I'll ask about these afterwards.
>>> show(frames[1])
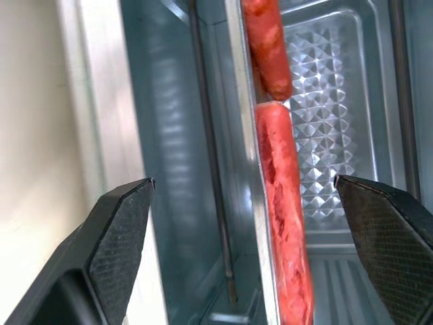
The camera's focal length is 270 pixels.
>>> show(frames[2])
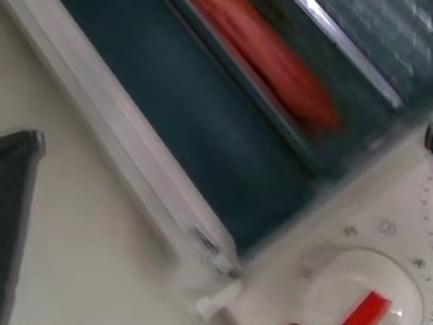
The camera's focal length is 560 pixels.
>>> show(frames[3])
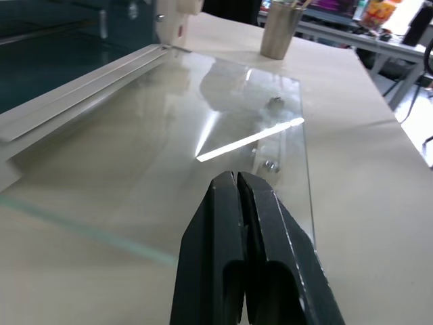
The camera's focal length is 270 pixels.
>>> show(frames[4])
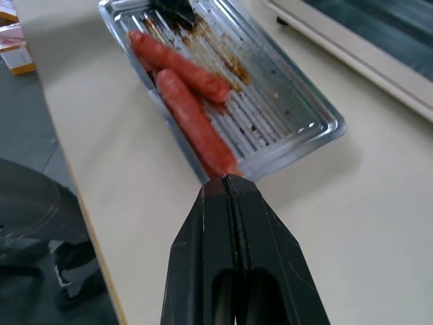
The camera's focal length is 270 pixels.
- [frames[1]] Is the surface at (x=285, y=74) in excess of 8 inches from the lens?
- no
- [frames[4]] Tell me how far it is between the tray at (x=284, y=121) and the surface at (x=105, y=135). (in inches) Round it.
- About 6 inches, straight-line.
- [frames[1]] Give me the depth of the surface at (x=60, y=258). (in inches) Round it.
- 2 inches, roughly.
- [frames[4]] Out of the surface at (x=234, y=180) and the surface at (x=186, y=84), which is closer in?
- Looks like the surface at (x=234, y=180).
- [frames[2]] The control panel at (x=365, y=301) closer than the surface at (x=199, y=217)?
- yes
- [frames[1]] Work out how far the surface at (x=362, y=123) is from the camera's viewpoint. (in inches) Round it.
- I'd say 10 inches.
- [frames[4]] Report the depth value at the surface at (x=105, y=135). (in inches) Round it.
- Estimated at 10 inches.
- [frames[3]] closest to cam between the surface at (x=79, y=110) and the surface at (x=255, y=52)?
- The surface at (x=79, y=110) is closest.
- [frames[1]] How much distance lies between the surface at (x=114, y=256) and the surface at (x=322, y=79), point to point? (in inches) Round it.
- 10 inches
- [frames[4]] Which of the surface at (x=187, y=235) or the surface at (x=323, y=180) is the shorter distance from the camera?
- The surface at (x=187, y=235).
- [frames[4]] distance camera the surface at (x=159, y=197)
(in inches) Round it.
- That's 8 inches.
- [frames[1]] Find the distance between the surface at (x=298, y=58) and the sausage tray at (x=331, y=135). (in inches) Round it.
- Straight line: 3 inches.
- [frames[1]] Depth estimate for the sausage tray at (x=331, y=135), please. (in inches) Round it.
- I'd estimate 10 inches.
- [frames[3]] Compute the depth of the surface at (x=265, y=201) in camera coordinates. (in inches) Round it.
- Its depth is about 3 inches.
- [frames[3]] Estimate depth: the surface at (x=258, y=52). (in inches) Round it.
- Around 21 inches.
